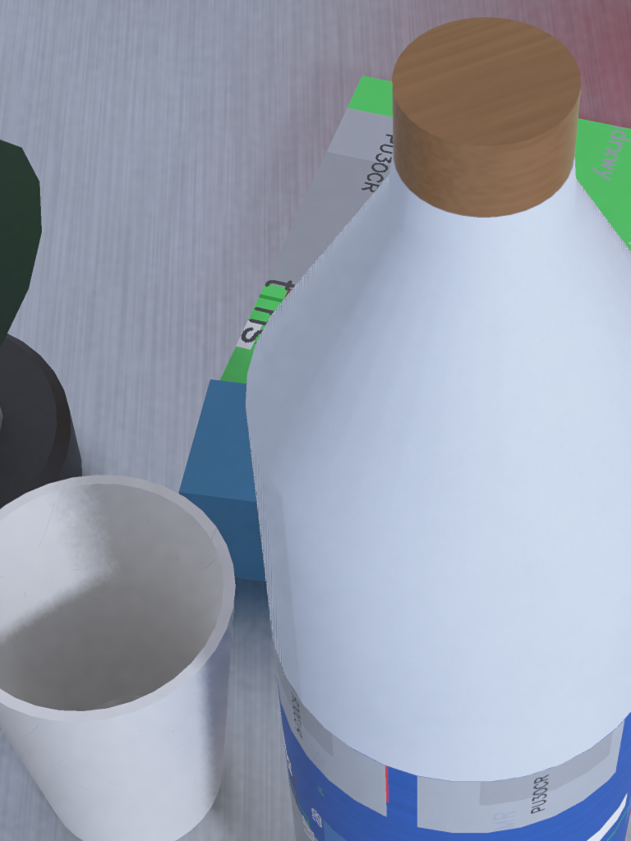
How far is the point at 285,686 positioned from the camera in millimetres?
423

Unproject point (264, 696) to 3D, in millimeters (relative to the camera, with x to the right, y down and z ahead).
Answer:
(-16, 86, 592)

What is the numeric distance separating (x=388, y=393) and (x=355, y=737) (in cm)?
10.1

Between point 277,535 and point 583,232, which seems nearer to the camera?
point 583,232

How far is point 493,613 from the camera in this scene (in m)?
0.35

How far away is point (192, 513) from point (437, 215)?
21.7cm

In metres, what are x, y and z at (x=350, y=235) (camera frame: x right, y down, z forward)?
(0.006, -0.033, 0.338)

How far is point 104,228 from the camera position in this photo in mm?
716

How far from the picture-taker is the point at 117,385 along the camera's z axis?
0.67 m

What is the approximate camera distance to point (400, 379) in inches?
12.91

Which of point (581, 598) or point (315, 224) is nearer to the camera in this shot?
point (581, 598)

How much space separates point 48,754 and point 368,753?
127 mm

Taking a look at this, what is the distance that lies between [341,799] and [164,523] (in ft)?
0.39

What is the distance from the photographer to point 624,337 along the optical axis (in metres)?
0.33

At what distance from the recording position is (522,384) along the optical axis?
324 mm

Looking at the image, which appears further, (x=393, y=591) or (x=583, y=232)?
(x=393, y=591)

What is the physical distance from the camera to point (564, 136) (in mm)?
302

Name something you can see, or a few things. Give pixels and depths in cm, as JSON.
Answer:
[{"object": "cup", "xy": [113, 639], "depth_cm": 56.9}]
